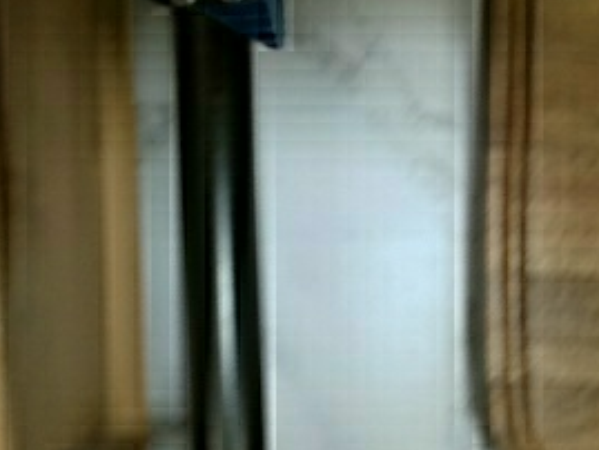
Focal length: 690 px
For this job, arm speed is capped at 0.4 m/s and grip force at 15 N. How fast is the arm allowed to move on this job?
Up to 0.4 m/s.
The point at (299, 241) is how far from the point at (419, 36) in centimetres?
Straight line: 9.0cm.
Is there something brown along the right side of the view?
Yes, there is something brown along the right side.
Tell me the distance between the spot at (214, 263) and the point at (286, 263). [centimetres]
approx 9.1cm
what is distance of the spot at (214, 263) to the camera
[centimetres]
Estimated at 17.6cm.
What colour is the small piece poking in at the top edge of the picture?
It is blue.
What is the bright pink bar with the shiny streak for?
The bar is black, not pink.
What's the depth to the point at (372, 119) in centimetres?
It's 26.2cm away.
